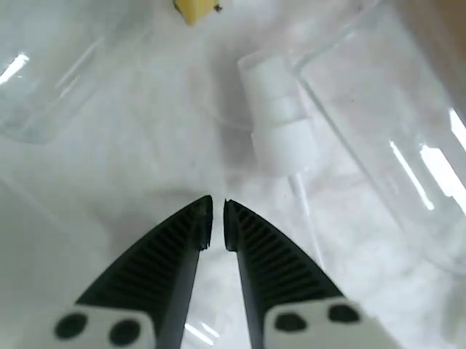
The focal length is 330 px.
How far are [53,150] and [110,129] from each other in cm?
2.4

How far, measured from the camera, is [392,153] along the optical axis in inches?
5.45

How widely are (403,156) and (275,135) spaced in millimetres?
58

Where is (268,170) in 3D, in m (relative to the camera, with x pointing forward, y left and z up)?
(0.128, -0.011, 0.002)

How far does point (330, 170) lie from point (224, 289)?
68mm

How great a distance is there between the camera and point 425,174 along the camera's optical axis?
0.462ft

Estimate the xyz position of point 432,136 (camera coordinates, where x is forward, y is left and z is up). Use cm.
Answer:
(13.9, -8.1, 1.6)

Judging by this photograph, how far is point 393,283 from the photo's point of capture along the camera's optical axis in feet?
0.478

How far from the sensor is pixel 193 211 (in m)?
0.122

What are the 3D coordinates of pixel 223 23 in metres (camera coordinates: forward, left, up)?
(0.127, 0.006, 0.058)

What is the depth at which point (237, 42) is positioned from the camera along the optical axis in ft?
0.421

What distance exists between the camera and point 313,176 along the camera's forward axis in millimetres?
137

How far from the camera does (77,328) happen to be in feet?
0.231

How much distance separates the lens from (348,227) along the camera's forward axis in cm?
14.1

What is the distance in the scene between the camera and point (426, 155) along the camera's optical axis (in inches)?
5.50

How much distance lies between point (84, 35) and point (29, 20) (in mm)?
20

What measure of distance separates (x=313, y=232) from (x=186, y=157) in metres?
0.062

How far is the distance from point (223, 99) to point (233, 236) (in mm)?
54
